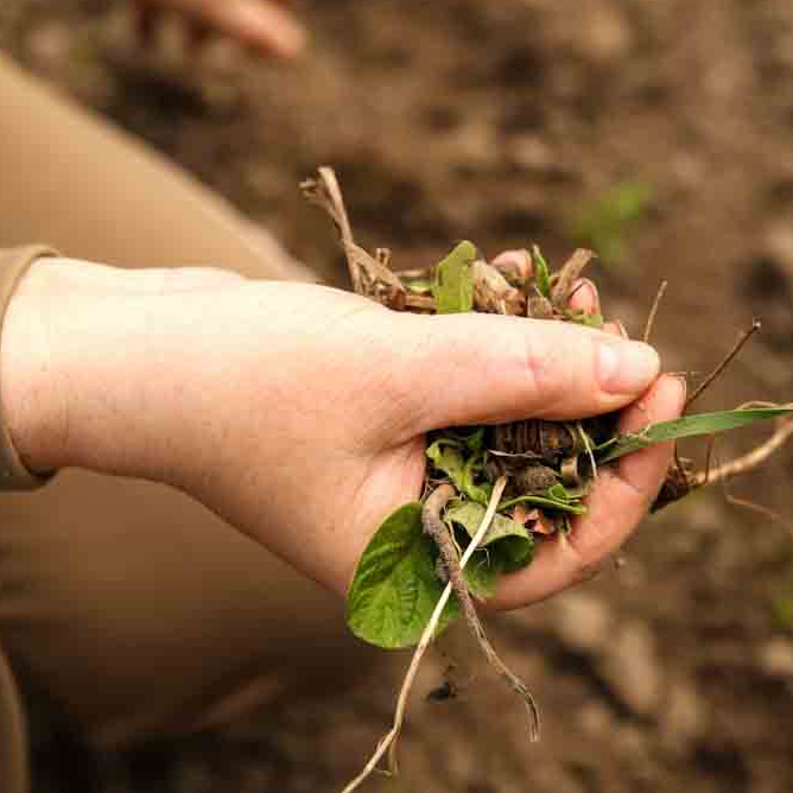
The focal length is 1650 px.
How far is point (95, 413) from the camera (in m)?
0.38
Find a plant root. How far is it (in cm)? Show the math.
Location: (468, 601)
Endpoints: (427, 499), (534, 741)
Size in pixels = sqrt((534 - 427)^2 + (741 - 499)^2) = 265 px
Real size ≈ 6.0 cm
Depth = focal length * real size / size in pixels = 1650 * 6.0 / 265 = 37.4 cm
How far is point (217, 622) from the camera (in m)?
0.50
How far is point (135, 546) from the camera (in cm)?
49.5
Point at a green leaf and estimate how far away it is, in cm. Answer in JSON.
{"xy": [729, 423], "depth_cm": 38.4}
